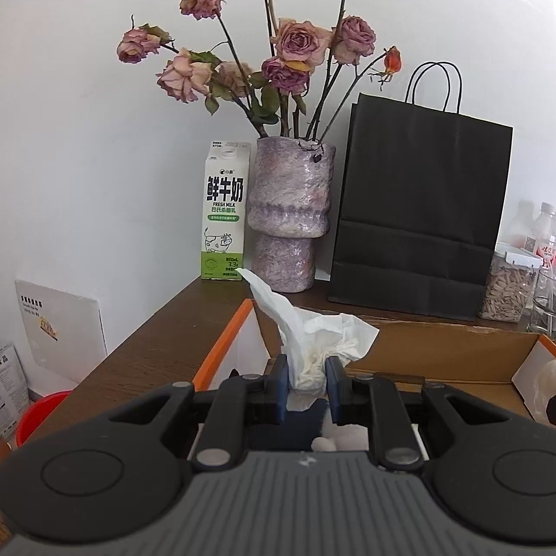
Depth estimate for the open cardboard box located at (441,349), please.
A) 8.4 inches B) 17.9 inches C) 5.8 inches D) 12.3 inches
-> D) 12.3 inches
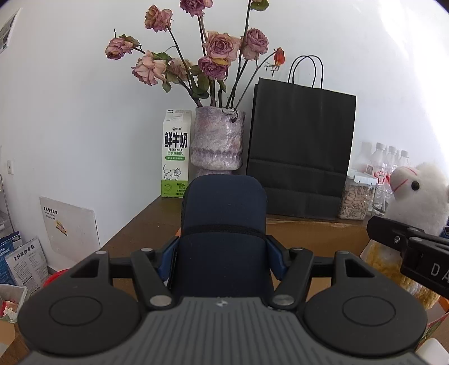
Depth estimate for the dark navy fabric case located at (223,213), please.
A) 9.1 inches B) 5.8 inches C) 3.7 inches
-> B) 5.8 inches
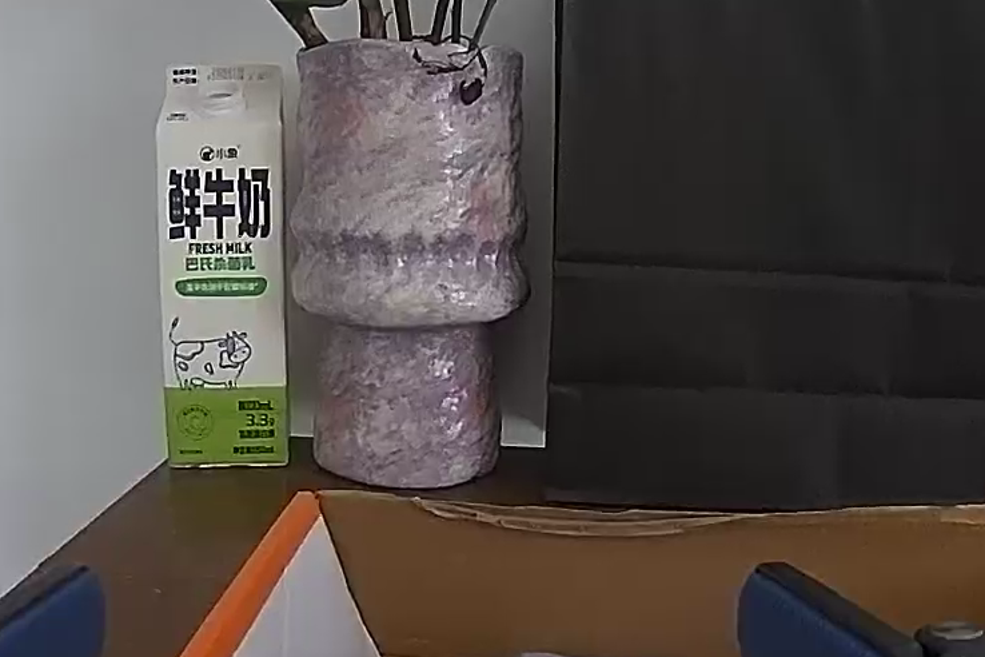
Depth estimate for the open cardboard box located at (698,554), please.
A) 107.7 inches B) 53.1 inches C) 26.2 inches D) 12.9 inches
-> D) 12.9 inches
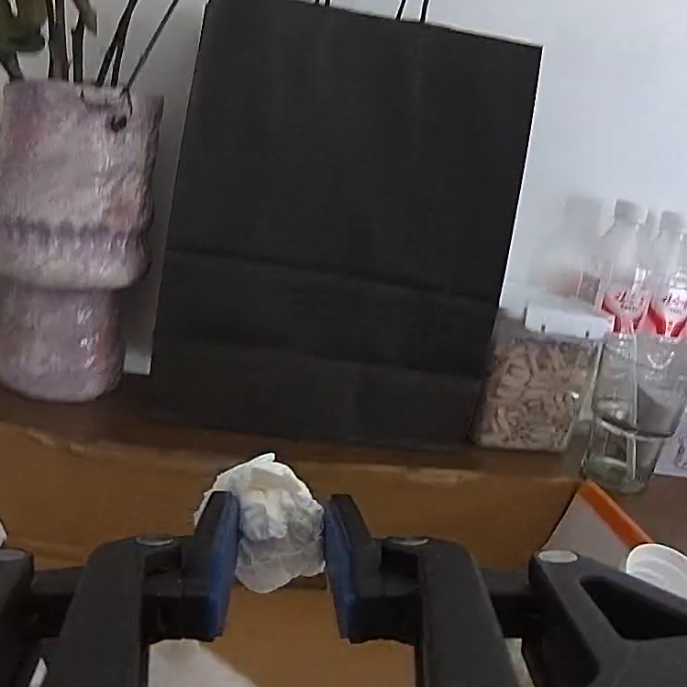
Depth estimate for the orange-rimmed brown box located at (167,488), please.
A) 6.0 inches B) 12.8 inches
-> B) 12.8 inches
